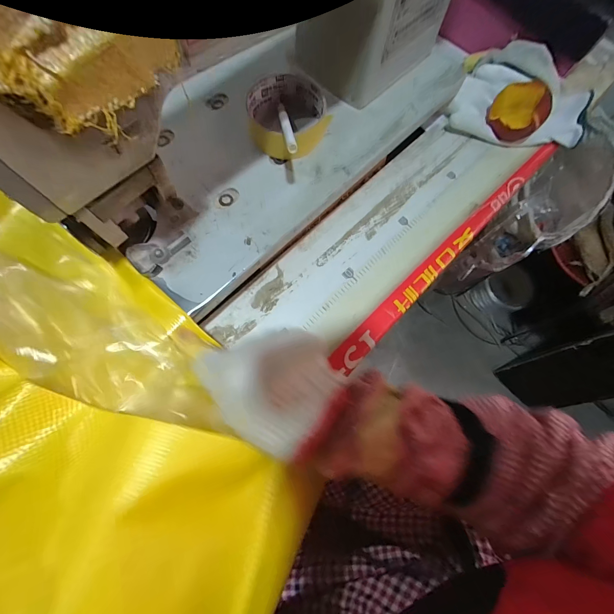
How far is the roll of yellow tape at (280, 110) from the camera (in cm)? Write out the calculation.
Edge pixels: (288, 73), (288, 161)
Physical size ≈ 9.2 cm
Size in the image = 161 - 73 = 88 px
Focal length ≈ 300 px
Distance = focal length × physical size / size in the image = 300 × 9.2 / 88 = 31.4 cm
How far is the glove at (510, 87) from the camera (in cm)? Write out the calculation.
Edge pixels: (450, 101), (591, 100)
Physical size ≈ 18.8 cm
Size in the image = √((591 - 450)² + (101 - 100)²) = 141 px
Distance = focal length × physical size / size in the image = 300 × 18.8 / 141 = 40.0 cm
